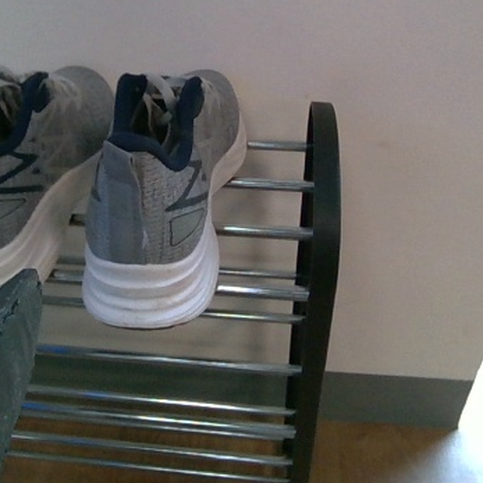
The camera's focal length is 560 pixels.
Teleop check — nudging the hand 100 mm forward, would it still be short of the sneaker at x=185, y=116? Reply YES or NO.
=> YES
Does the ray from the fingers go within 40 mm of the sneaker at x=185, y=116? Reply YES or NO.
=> NO
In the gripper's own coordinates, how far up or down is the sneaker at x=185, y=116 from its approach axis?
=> down 79 mm
